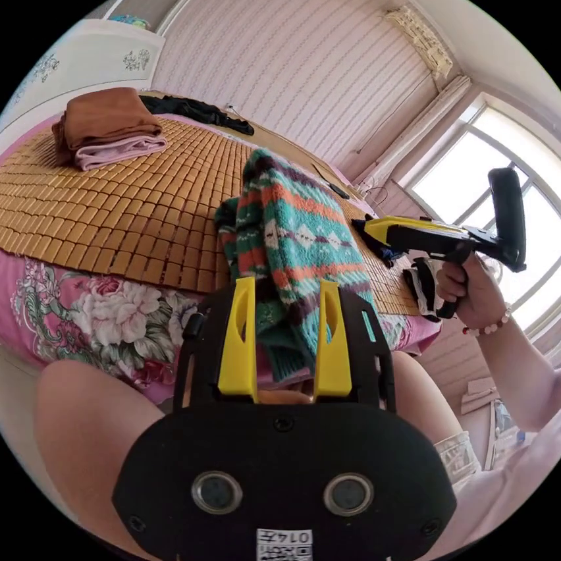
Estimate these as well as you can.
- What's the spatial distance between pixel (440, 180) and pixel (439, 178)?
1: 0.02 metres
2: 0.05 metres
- 1
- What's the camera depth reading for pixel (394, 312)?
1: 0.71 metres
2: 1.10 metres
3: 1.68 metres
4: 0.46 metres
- 4
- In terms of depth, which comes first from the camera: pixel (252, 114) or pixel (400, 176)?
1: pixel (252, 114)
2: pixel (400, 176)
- 1
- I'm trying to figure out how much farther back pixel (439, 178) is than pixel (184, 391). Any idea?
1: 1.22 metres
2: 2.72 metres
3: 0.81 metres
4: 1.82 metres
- 1
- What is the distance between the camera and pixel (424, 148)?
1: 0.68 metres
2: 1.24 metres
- 2
